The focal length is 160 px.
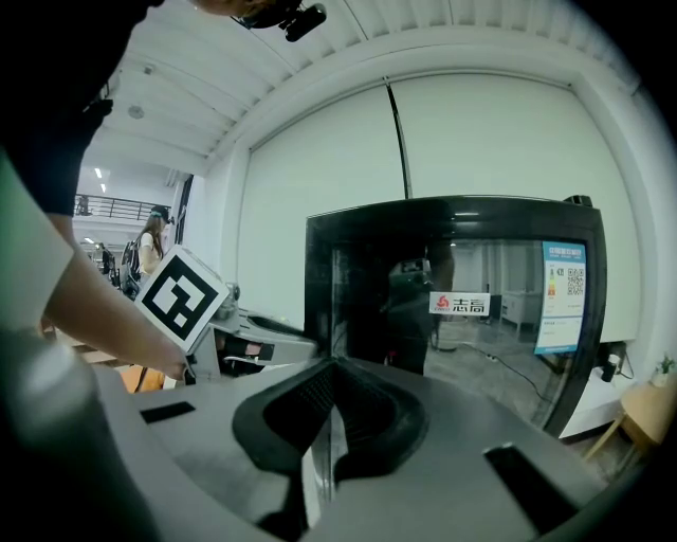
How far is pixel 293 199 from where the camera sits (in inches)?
46.05

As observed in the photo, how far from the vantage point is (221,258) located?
1427 mm

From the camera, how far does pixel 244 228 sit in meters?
1.500

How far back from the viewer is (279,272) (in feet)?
4.060

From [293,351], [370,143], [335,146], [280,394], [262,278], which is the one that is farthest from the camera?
[262,278]

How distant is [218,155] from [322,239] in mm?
2632

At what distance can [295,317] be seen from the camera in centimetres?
116.0

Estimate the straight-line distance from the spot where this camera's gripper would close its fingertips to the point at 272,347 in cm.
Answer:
6.9

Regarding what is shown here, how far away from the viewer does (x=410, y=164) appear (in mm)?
780

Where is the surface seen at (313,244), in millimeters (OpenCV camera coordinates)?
(-32, -39, 200)

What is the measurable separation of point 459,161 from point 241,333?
3.728ft

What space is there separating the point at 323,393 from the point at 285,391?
0.033 metres

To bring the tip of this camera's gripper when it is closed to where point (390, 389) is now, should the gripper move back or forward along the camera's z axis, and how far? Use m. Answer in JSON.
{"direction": "back", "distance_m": 0.035}

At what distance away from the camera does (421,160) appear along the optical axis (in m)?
0.749

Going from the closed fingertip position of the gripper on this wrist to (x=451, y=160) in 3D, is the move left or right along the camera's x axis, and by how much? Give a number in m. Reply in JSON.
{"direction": "right", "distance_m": 0.629}

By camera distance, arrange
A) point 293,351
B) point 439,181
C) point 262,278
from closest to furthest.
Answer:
point 293,351 < point 439,181 < point 262,278

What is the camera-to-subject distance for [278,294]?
49.09 inches

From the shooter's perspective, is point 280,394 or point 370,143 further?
point 370,143

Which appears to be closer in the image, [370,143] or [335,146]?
[370,143]

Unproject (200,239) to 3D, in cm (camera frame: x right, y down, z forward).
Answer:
(-190.4, -48.5, 176.9)

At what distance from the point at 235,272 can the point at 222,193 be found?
915 millimetres

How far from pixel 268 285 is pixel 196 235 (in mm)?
1764

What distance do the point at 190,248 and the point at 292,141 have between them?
2.287 meters

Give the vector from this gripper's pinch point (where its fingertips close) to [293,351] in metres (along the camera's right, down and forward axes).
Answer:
(-0.040, 0.027, 0.047)

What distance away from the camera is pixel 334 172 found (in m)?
0.993

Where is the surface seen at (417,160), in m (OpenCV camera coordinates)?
(0.455, -0.668, 0.760)

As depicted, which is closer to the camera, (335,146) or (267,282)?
(335,146)
